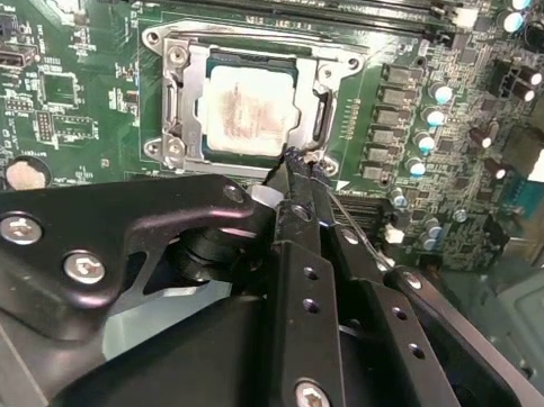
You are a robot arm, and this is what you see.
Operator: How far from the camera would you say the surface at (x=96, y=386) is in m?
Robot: 0.057
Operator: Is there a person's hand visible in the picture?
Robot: No, none is visible.
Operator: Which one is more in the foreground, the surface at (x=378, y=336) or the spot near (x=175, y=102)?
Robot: surface at (x=378, y=336)
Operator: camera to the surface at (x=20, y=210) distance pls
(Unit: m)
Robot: 0.072
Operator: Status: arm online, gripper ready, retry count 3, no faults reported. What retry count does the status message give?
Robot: 3 retries
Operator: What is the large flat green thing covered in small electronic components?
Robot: A circuit board (motherboard)
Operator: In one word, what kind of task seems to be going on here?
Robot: Assembly
